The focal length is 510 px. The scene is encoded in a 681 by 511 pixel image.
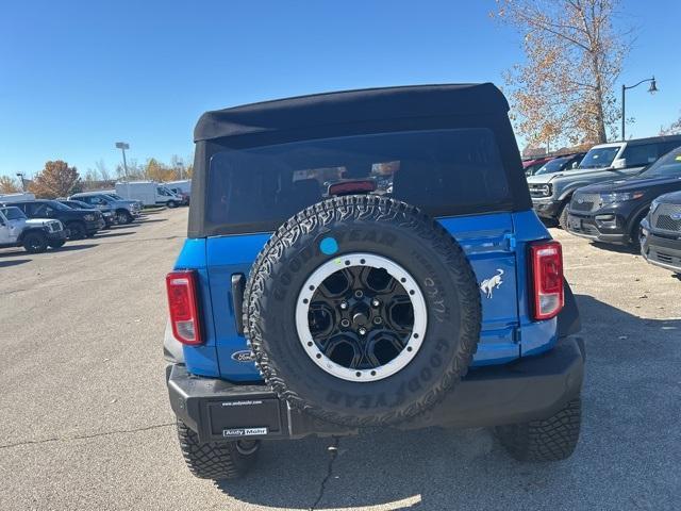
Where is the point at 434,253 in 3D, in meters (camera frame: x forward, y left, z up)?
(2.05, -0.38, 0.01)

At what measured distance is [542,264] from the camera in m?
2.35

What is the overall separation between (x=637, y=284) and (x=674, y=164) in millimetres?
2892

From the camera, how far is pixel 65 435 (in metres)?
3.65

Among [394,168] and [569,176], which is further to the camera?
[569,176]

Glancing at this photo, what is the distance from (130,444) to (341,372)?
213 cm

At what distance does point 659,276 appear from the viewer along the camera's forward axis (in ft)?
22.3

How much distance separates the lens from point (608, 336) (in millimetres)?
4707

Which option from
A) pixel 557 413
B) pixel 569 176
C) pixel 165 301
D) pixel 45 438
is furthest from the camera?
pixel 569 176

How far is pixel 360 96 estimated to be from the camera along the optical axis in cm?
259

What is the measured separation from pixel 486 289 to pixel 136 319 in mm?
5743

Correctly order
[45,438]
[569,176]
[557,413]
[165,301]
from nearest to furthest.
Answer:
[557,413] → [45,438] → [165,301] → [569,176]

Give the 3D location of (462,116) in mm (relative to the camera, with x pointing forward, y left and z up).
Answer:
(2549, -614, 699)

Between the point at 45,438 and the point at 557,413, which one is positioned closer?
the point at 557,413

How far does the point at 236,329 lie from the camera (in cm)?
242

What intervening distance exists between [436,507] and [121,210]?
30.4 meters

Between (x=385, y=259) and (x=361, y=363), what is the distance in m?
0.46

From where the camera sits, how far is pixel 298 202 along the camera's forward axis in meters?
2.56

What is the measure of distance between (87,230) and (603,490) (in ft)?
75.4

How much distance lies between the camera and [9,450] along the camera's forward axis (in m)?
3.51

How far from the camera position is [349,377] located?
209cm

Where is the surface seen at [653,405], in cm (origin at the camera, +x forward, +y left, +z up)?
(339, -210, -100)

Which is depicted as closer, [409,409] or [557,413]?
[409,409]
